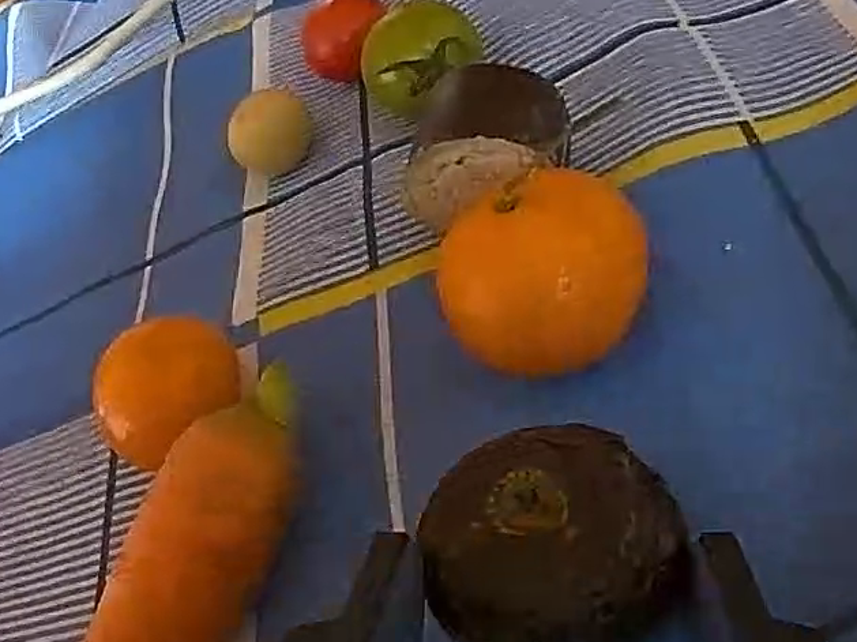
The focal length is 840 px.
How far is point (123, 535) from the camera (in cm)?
17.6
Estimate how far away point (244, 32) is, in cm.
29.0
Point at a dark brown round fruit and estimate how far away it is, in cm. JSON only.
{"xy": [553, 552], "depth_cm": 11.3}
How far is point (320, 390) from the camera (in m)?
0.181
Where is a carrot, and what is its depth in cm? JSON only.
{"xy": [176, 566], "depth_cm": 13.6}
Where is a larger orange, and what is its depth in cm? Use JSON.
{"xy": [544, 273], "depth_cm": 14.7}
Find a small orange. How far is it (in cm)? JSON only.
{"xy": [165, 389], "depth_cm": 16.1}
